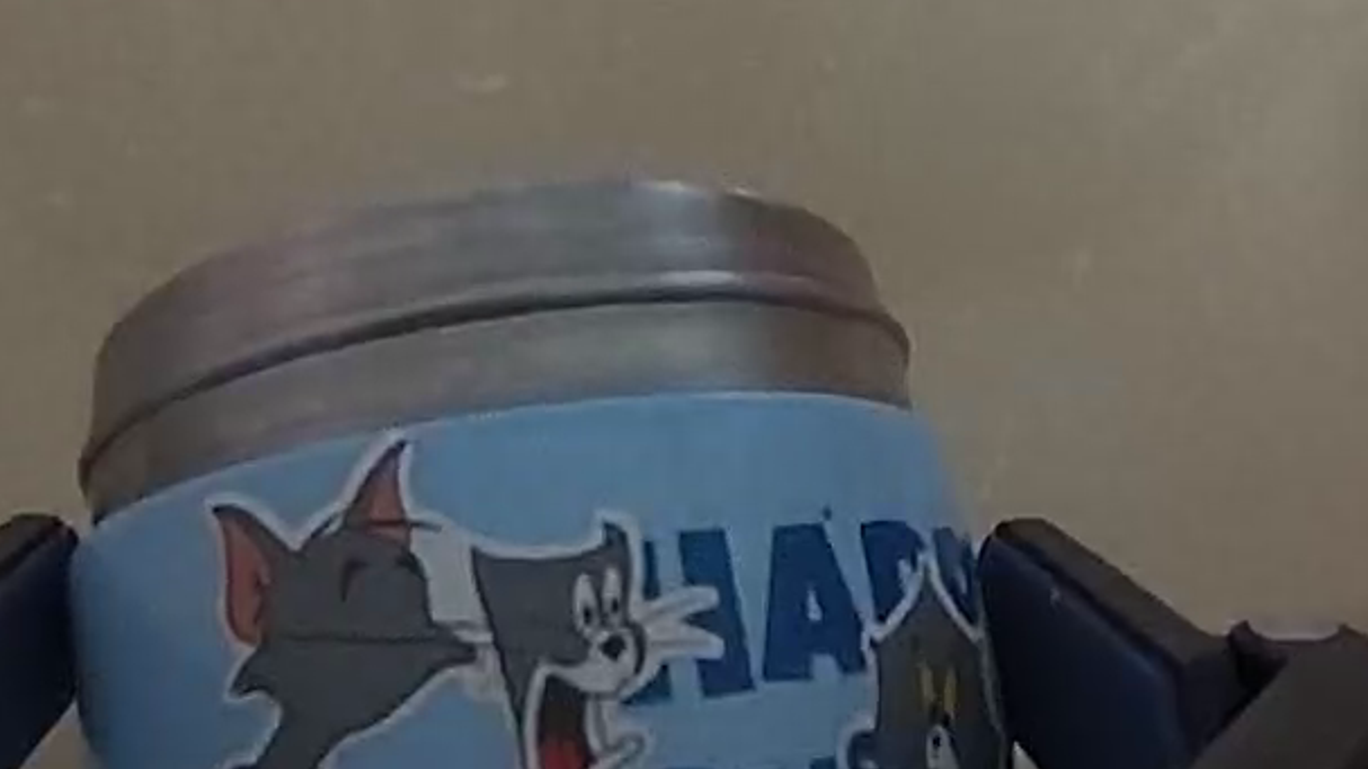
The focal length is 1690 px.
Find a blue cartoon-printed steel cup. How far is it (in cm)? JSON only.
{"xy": [526, 616], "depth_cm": 10.9}
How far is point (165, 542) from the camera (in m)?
0.119
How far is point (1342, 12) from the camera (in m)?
0.254
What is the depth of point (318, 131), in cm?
22.2
